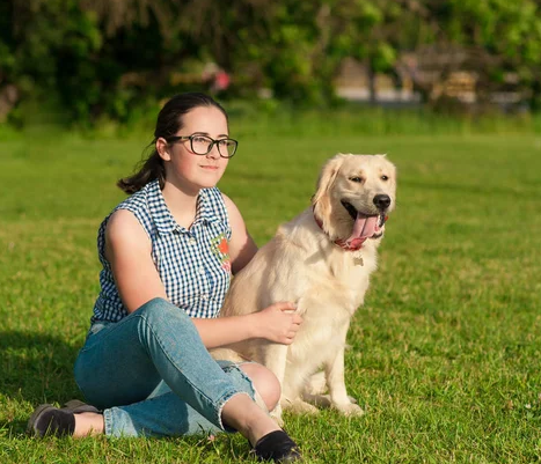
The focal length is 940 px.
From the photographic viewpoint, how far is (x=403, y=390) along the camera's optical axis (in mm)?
4656

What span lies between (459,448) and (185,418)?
110 centimetres

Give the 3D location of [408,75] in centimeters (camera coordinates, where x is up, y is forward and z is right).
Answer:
(482, 2880, 425)

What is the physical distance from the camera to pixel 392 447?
3.71 m

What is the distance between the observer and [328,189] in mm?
4509

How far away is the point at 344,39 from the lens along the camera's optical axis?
27.2m

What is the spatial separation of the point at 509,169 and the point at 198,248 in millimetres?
13354

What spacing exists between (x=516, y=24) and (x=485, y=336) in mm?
23305

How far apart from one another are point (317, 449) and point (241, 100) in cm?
2359

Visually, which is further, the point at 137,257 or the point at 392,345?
the point at 392,345

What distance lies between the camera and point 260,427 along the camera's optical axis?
3.51 m

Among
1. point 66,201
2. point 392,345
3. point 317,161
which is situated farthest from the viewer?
point 317,161

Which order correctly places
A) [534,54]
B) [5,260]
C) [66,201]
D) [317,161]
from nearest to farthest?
1. [5,260]
2. [66,201]
3. [317,161]
4. [534,54]

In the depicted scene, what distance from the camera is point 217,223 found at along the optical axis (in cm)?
435

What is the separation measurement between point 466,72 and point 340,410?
2534 cm

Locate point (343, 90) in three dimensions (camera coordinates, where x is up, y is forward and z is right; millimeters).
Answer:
(4635, 30739, 2392)

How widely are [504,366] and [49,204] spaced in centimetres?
843

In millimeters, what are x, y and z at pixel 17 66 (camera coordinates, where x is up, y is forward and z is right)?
(4134, 23602, -6297)

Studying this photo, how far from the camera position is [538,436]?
3855mm

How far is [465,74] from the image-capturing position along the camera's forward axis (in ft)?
93.2

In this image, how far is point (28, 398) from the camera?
14.9ft

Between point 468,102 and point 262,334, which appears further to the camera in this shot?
point 468,102

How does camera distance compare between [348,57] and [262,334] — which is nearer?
[262,334]
